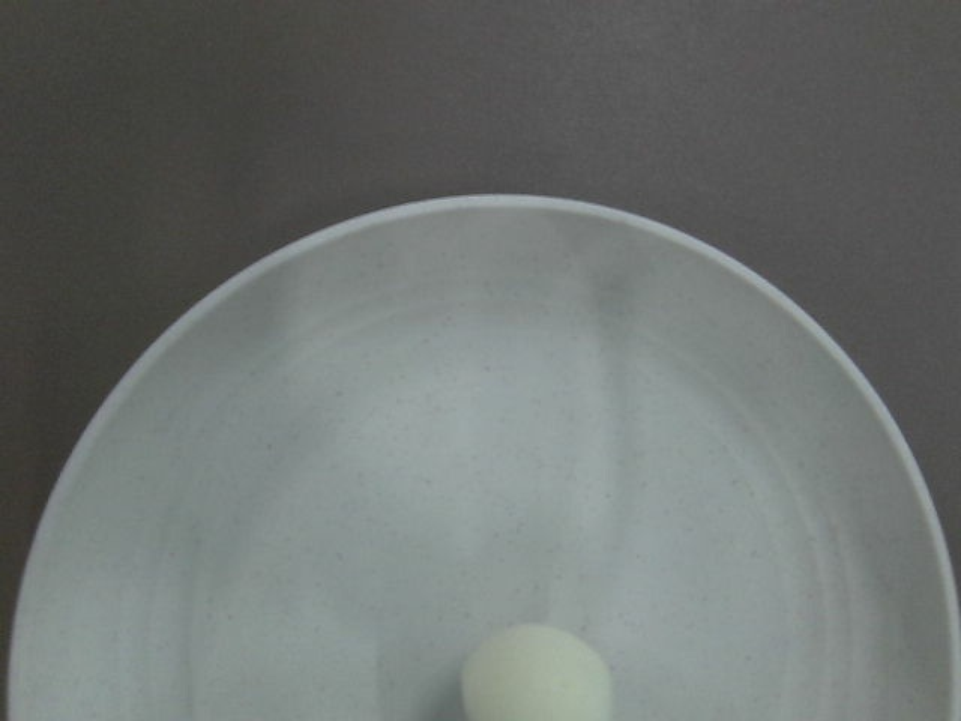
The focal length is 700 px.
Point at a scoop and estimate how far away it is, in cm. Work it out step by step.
Pixel: (532, 672)
Opposite edges: (463, 672), (608, 672)
Span in pixels = 608 - 463 = 145 px
Physical span ≈ 3.5 cm
Distance = focal length * physical span / span in pixels = 700 * 3.5 / 145 = 16.9 cm
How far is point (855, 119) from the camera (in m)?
0.194
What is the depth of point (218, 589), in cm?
15.8
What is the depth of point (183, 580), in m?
0.156
